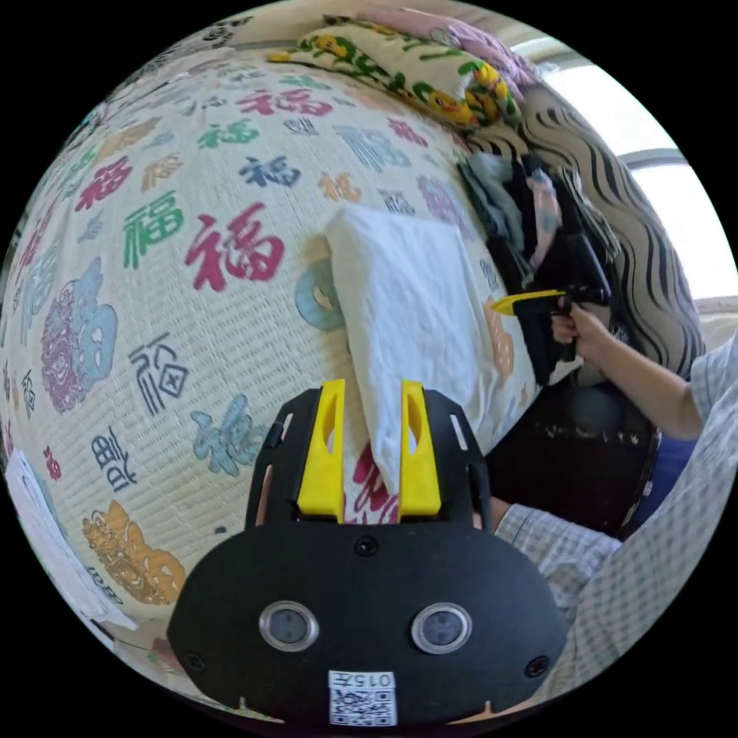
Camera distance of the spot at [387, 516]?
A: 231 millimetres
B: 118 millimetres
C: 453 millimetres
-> A
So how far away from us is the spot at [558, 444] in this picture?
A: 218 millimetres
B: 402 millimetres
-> B
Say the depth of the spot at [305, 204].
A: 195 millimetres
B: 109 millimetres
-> A
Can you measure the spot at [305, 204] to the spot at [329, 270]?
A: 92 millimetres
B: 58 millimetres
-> A
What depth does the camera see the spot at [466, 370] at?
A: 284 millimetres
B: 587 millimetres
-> A
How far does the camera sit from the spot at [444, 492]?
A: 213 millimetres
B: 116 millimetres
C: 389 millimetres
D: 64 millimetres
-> D
